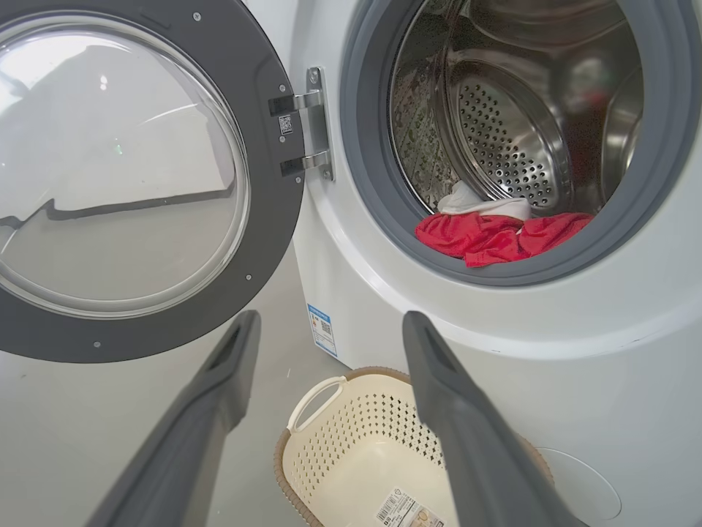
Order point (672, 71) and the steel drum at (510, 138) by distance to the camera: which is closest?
Looks like point (672, 71).
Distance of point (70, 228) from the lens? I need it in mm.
356 mm, roughly.
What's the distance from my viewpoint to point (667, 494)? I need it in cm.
Around 34.1 cm.
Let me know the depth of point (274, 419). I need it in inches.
I'd say 24.9 in.
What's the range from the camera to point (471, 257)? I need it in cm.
Somewhere near 40.9 cm.
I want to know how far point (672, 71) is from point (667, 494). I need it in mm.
approx 372 mm
